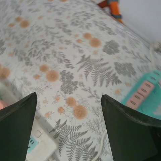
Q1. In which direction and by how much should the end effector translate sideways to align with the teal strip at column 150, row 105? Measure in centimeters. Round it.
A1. Roughly 21 cm right for the teal strip at column 150, row 105.

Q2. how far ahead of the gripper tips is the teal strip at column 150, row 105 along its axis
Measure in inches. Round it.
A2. The teal strip at column 150, row 105: 4 in.

